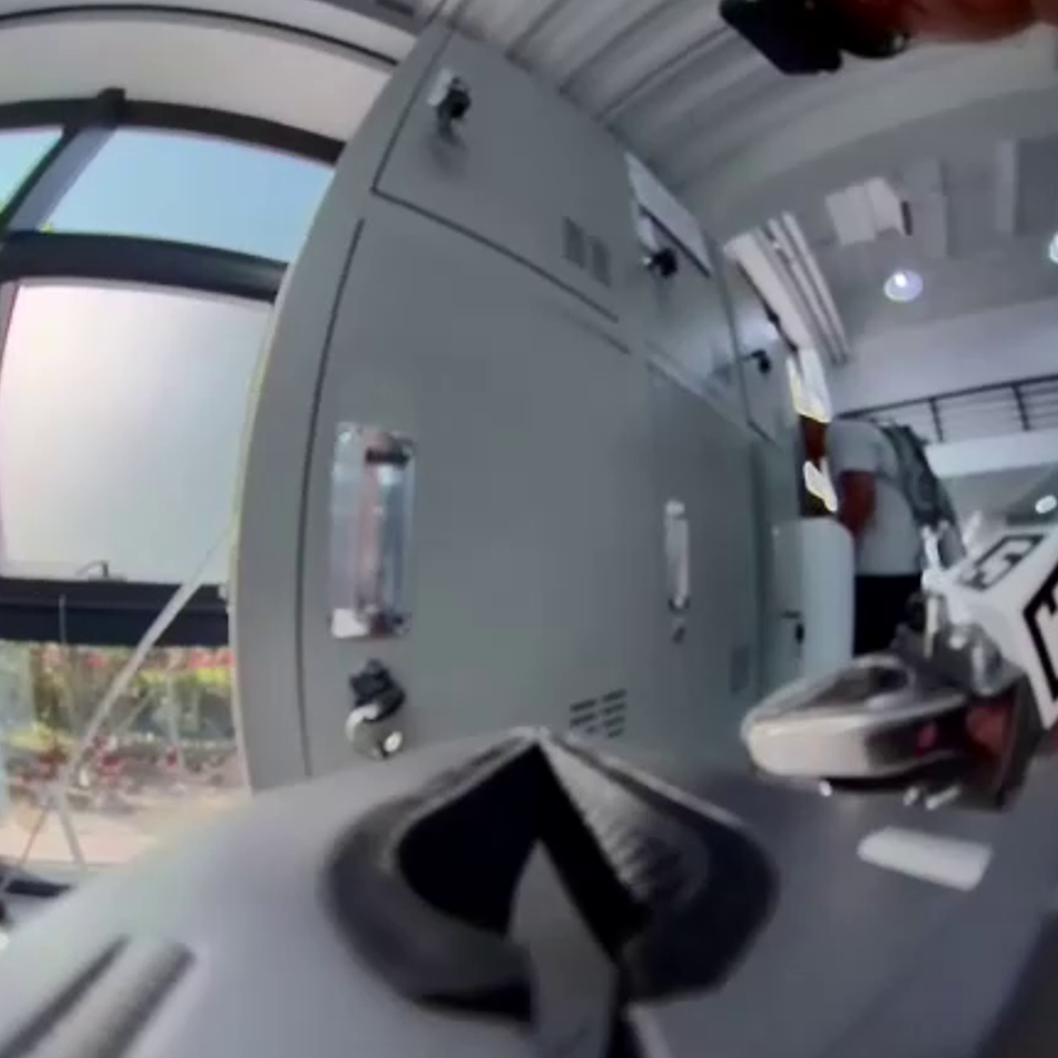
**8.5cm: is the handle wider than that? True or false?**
False.

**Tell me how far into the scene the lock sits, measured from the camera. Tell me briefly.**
The lock appears at a camera distance of 15.2cm.

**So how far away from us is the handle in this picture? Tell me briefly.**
Measured from the camera, the handle is 18.0cm away.

